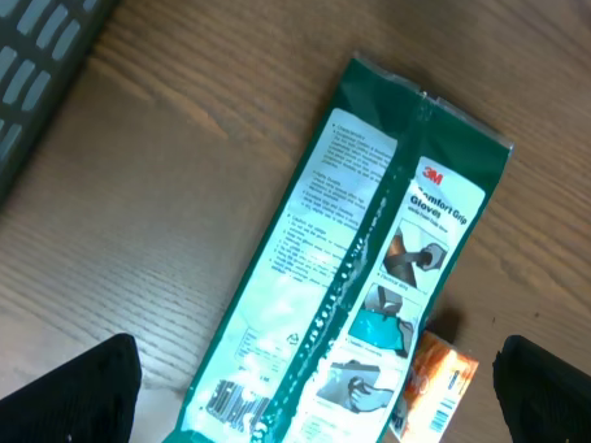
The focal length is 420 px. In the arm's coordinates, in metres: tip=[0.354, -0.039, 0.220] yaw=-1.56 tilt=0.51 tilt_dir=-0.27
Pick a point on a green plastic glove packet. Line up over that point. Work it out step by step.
Green plastic glove packet: at (299, 382)
Spot straight below the gripper: (271, 268)
Gap right in the picture: about 0.019 m
Gap up in the picture: about -0.076 m
Picture right, in the arm's axes = (cos(yaw), sin(yaw)) = (cos(-1.56), sin(-1.56)) = (0.011, -1.000)
Picture up, in the arm's axes = (-sin(yaw), cos(yaw)) = (1.000, 0.011)
Move = gap right * picture right + gap up * picture up = 0.019 * (0.011, -1.000) + (-0.076) * (1.000, 0.011) = (-0.076, -0.020) m
Goal = tip + move = (0.354, -0.039) + (-0.076, -0.020) = (0.278, -0.059) m
Length of the move = sqrt((-0.076)^2 + (-0.020)^2) = 0.079 m
Lined up before moving (within 0.02 m)? 0.079 >= 0.02, so no
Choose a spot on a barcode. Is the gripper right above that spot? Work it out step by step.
Barcode: at (235, 405)
Spot straight below the gripper: (271, 268)
Gap right in the picture: about -0.023 m
Gap up in the picture: about -0.092 m
Picture right, in the arm's axes = (cos(yaw), sin(yaw)) = (cos(-1.56), sin(-1.56)) = (0.011, -1.000)
Picture up, in the arm's axes = (-sin(yaw), cos(yaw)) = (1.000, 0.011)
Move = gap right * picture right + gap up * picture up = -0.023 * (0.011, -1.000) + (-0.092) * (1.000, 0.011) = (-0.092, 0.022) m
Goal = tip + move = (0.354, -0.039) + (-0.092, 0.022) = (0.262, -0.017) m
Length of the move = sqrt((-0.092)^2 + 0.022^2) = 0.095 m
Lined up (within 0.02 m)? 0.095 >= 0.02, so no
